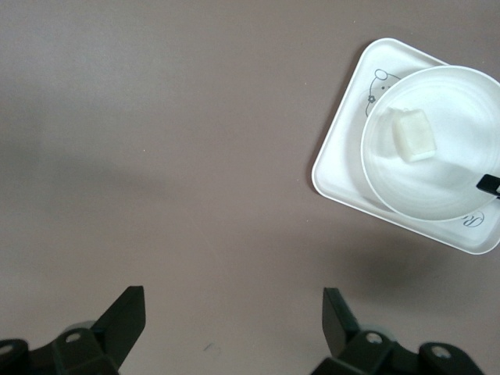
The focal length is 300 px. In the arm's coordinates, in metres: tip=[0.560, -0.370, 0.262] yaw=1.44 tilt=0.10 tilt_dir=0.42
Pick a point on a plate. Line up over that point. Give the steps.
Plate: pixel (449, 173)
Going straight down, the gripper lands at: (235, 202)
Offset right in the picture ≈ 0.306 m
Offset up in the picture ≈ 0.037 m
Picture right, in the arm's axes = (cos(yaw), sin(yaw)) = (cos(1.44), sin(1.44)) = (0.130, 0.991)
Picture up, in the arm's axes = (-sin(yaw), cos(yaw)) = (-0.991, 0.130)
Move = offset right × picture right + offset up × picture up = 0.306 × (0.130, 0.991) + 0.037 × (-0.991, 0.130) = (0.003, 0.308) m
Target = tip + move = (0.560, -0.370) + (0.003, 0.308) = (0.563, -0.062) m
Distance to move = √(0.003² + 0.308²) = 0.308 m
Lined up to begin with (within 0.02 m)? 0.308 ≥ 0.02, so no
